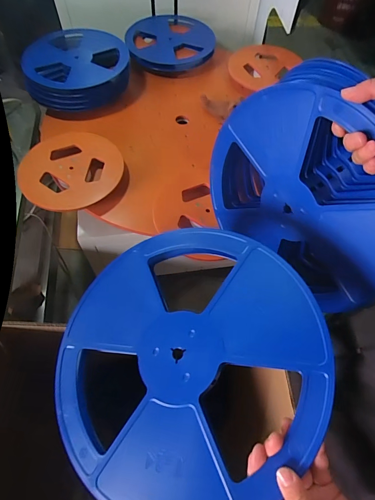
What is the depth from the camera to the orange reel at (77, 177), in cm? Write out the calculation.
Opposite edges: (17, 171), (123, 171)
Actual span parallel to the image plane ≈ 27.2 cm
Apparent span = 123 − 17 = 106 px
Focal length ≈ 320 px
Distance from the camera = focal length × actual span ÷ apparent span = 320 × 27.2 ÷ 106 = 82.1 cm
